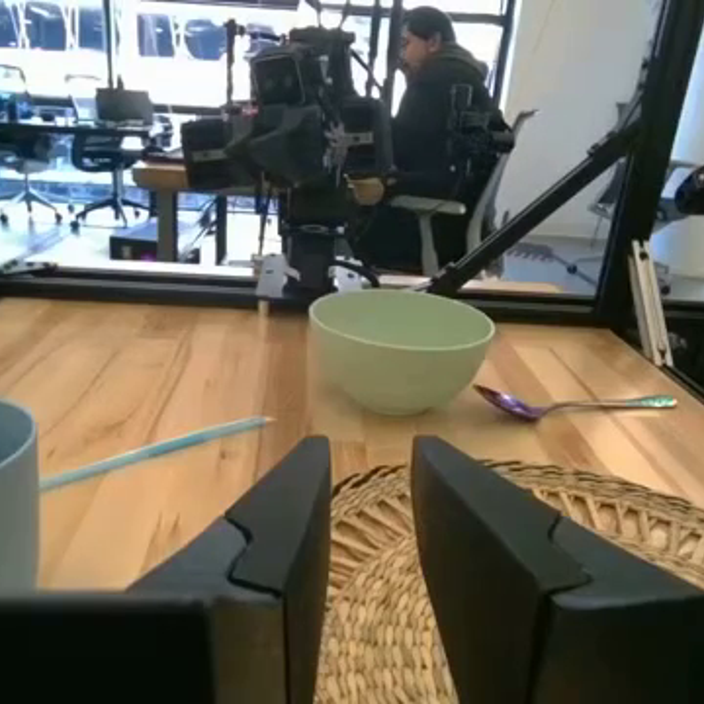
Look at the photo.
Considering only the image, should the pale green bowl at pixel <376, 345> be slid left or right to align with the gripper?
left
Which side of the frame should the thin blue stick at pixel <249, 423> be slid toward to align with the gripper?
right
